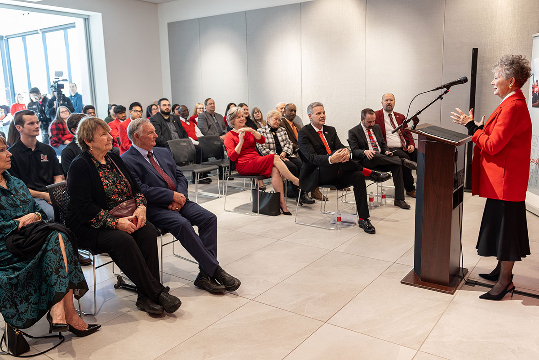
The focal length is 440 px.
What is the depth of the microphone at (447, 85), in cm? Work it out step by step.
Opposite edges: (432, 90), (466, 77)
Physical span parallel to the image plane ≈ 27.2 cm
Span in the image = sqrt((466 - 432)^2 + (90 - 77)^2) = 36 px
Distance = focal length * physical span / span in the image = 440 * 27.2 / 36 = 332.4 cm
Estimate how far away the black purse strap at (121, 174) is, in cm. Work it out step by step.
Opposite edges: (109, 157), (134, 199)
Physical span parallel to the image plane ≈ 35.5 cm
Span in the image = sqrt((134 - 109)^2 + (199 - 157)^2) = 49 px
Distance = focal length * physical span / span in the image = 440 * 35.5 / 49 = 318.8 cm
